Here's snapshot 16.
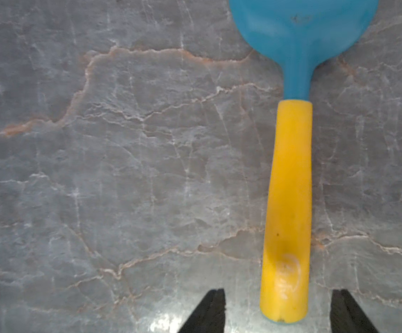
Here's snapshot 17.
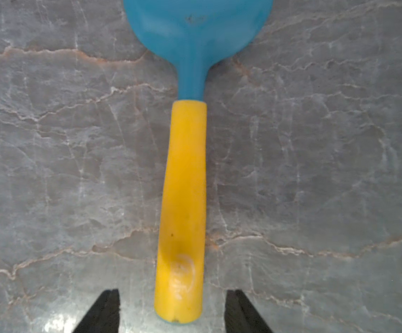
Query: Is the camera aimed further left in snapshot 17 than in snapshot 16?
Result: no
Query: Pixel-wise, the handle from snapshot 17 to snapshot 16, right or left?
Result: right
